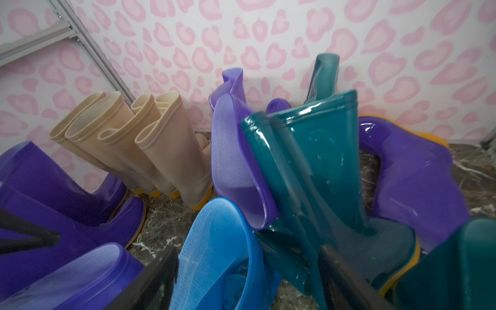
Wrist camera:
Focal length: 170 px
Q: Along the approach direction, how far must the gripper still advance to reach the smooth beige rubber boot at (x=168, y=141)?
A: 0.248 meters
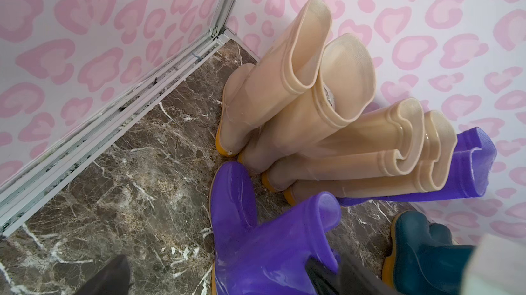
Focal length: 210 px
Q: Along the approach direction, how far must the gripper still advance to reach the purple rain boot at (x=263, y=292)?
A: 0.066 meters
